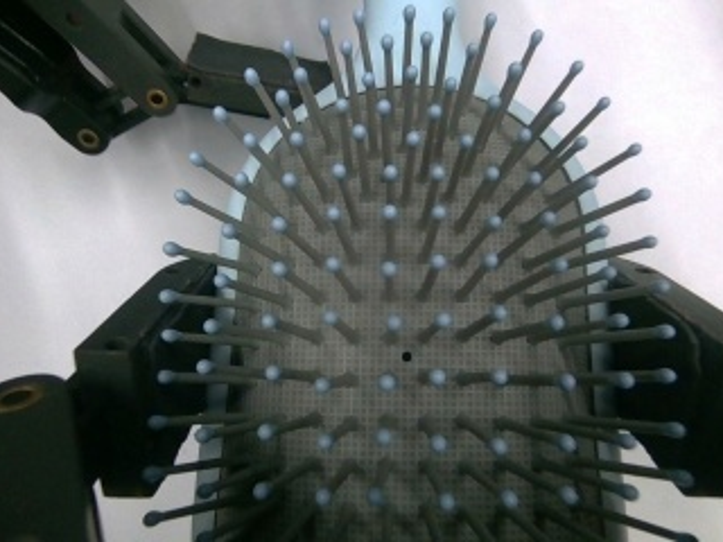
Prompt: The spot at pixel (37, 55) vs the spot at pixel (529, 249): how much deeper into the scene is the first, in m?
Response: 0.021

Prompt: The spot at pixel (602, 147) vs the spot at pixel (120, 479): how much deeper into the scene is the first, in m?
Response: 0.086

Prompt: The spot at pixel (541, 64) vs the spot at pixel (376, 312): how much deeper into the scene is the first, in m?
Response: 0.075

Prompt: Give the depth of the spot at pixel (319, 353) relative to the camera. (in m)
Response: 0.084

Prompt: dist the spot at pixel (529, 249) to the spot at pixel (319, 353), in m?
Response: 0.043

Prompt: If I drew a straight line from the spot at pixel (376, 312) to the spot at pixel (37, 55), how long would it be, in m?
Response: 0.099

